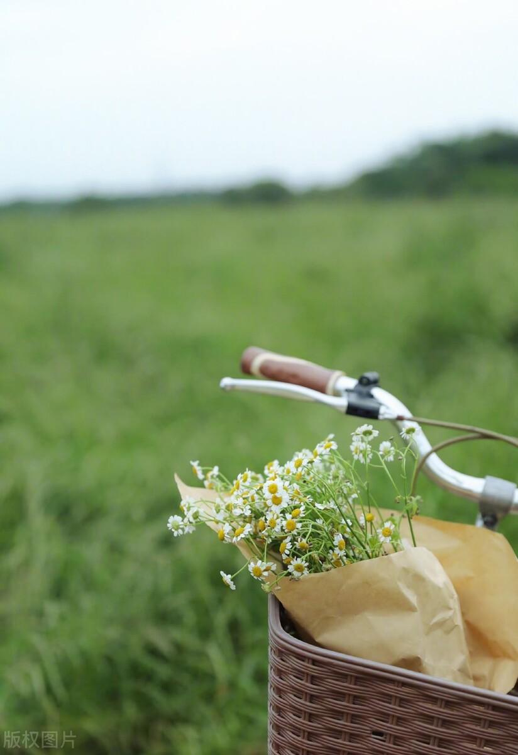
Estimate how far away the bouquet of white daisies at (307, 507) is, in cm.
78.5
